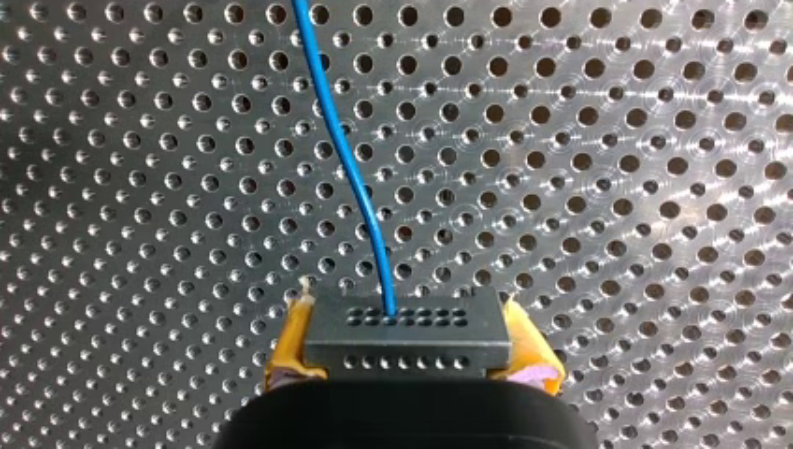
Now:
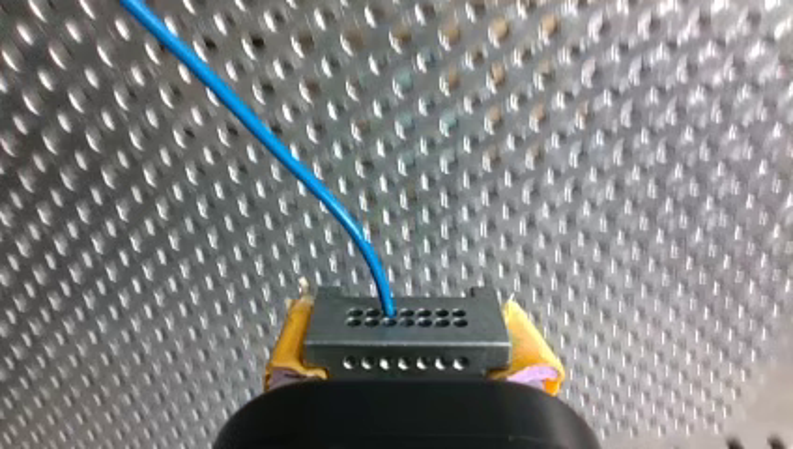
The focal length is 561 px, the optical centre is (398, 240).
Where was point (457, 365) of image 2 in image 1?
moved
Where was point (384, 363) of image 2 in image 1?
moved
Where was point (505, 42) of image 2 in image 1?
out of view
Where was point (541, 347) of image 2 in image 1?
on the gripper
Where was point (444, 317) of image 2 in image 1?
on the gripper
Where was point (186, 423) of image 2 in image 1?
out of view
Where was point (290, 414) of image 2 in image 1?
on the gripper
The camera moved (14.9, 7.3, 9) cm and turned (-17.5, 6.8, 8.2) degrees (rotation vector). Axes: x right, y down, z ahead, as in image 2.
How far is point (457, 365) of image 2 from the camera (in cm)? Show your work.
In image 1: it moved, so can't triangulate
Estimated depth ≈ 11.3 cm
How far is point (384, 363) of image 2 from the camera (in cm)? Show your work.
In image 1: it moved, so can't triangulate
Estimated depth ≈ 11.3 cm
